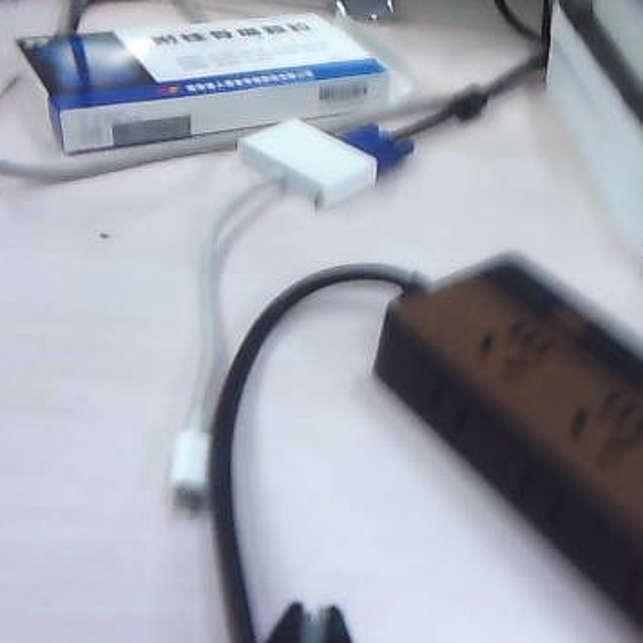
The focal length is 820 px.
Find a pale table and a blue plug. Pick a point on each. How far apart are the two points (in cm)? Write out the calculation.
Pale table: at (0, 399), depth ~ 28.2 cm
Blue plug: at (381, 145), depth ~ 43.1 cm
Offset in the image plane ~ 17.0 cm
Depth offset = 43.1 - 28.2 = 14.9 cm
Straight-line distance = sqrt(offset in the image plane**2 + depth offset**2) = sqrt(17.0**2 + 14.9**2) = 22.6 cm
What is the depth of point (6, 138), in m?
0.416
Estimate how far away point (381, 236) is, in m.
0.388
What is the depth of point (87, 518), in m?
0.250
